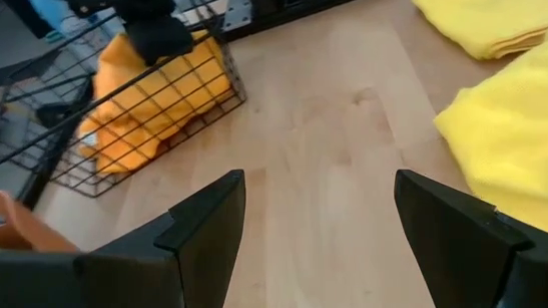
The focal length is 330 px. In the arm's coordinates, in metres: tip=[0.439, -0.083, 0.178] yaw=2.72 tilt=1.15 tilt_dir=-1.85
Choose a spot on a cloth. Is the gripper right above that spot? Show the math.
Cloth: at (523, 124)
Going straight down, the gripper lands: below the picture
Error right in the picture ≈ 0.136 m
Error up in the picture ≈ 0.117 m
Picture right, in the arm's axes = (cos(yaw), sin(yaw)) = (cos(2.72), sin(2.72)) = (-0.912, 0.409)
Picture up, in the arm's axes = (-sin(yaw), cos(yaw)) = (-0.409, -0.912)
Move = error right · picture right + error up · picture up = 0.136 · (-0.912, 0.409) + 0.117 · (-0.409, -0.912) = (-0.172, -0.051) m
Target = tip + move = (0.439, -0.083) + (-0.172, -0.051) = (0.267, -0.134) m
Length of the move = √((-0.172)² + (-0.051)²) = 0.179 m
Lined up (within 0.02 m)? 0.179 ≥ 0.02, so no
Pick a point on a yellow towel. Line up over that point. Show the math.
Yellow towel: at (487, 5)
Going straight down, the gripper lands: below the picture
Error right in the picture ≈ 0.182 m
Error up in the picture ≈ 0.302 m
Picture right, in the arm's axes = (cos(yaw), sin(yaw)) = (cos(2.72), sin(2.72)) = (-0.912, 0.409)
Picture up, in the arm's axes = (-sin(yaw), cos(yaw)) = (-0.409, -0.912)
Move = error right · picture right + error up · picture up = 0.182 · (-0.912, 0.409) + 0.302 · (-0.409, -0.912) = (-0.290, -0.201) m
Target = tip + move = (0.439, -0.083) + (-0.290, -0.201) = (0.149, -0.284) m
Length of the move = √((-0.290)² + (-0.201)²) = 0.353 m
Lined up before moving (within 0.02 m)? 0.353 ≥ 0.02, so no
